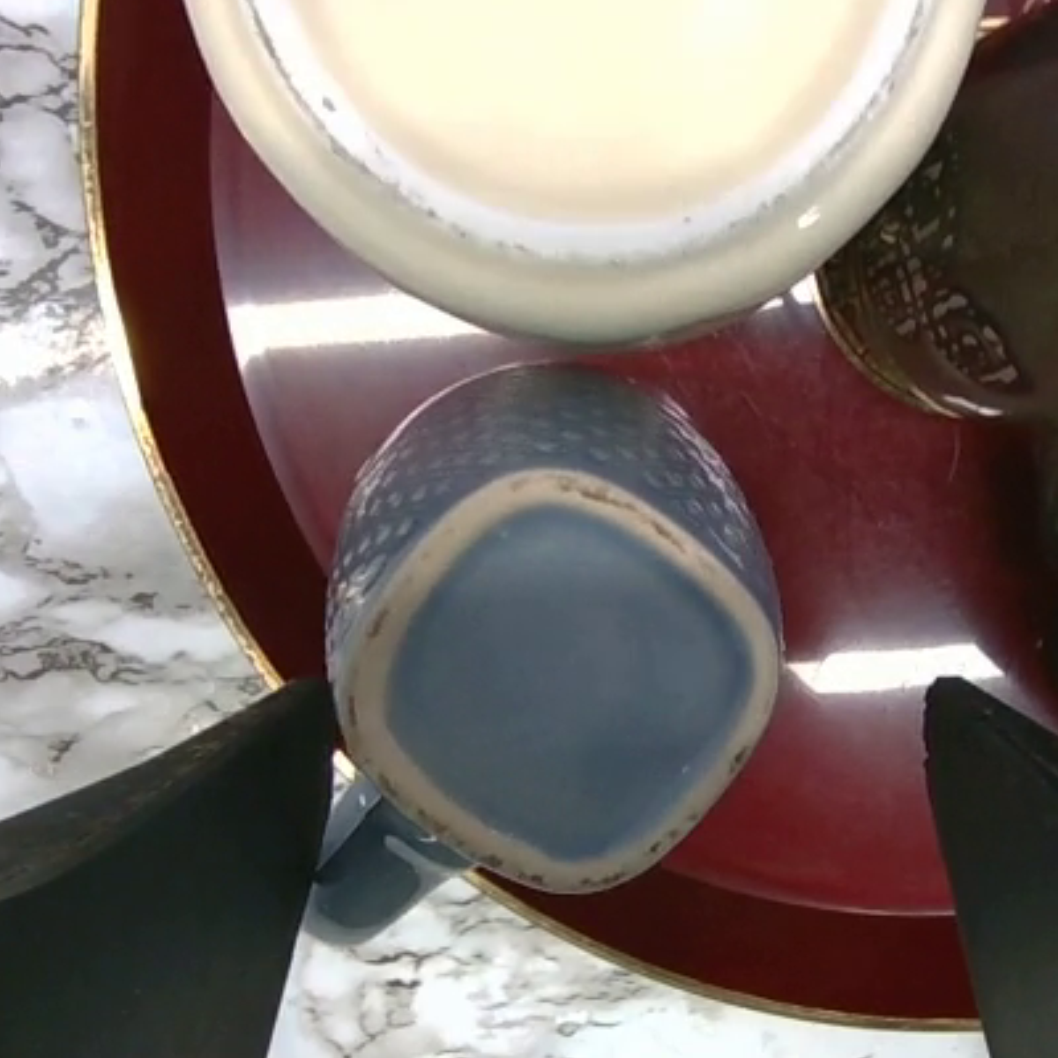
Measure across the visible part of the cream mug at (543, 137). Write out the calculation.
True size ≈ 6.9 cm
Endpoints: (247, 137), (929, 137)
Apparent size = 929 − 247 = 682 px
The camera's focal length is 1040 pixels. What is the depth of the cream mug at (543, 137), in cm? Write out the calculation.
Distance = focal length × true size / apparent size = 1040 × 6.9 / 682 = 10.5 cm
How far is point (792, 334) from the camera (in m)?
0.192
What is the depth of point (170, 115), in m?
0.167
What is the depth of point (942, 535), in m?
0.202
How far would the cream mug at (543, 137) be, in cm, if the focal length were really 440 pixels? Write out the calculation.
Distance = focal length × true size / apparent size = 440 × 6.9 / 682 = 4.5 cm
